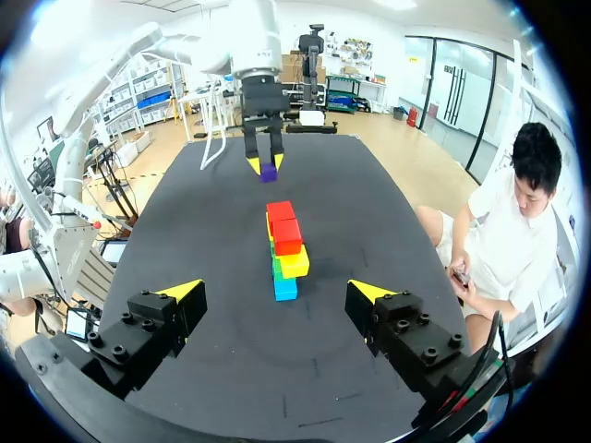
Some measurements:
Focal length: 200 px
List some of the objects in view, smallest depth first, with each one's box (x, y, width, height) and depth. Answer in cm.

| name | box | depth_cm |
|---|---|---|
| yellow block | [156, 280, 47, 22] | 7.9 |
| red block | [273, 219, 30, 37] | 21.4 |
| yellow block | [277, 245, 32, 34] | 22.1 |
| red block | [267, 201, 29, 36] | 24.0 |
| blue block | [274, 278, 23, 23] | 25.6 |
| green block | [272, 255, 12, 26] | 26.4 |
| cardboard box | [282, 52, 40, 16] | 288.9 |
| cardboard box | [280, 65, 46, 19] | 311.0 |
| red fire extinguisher | [407, 107, 11, 20] | 319.7 |

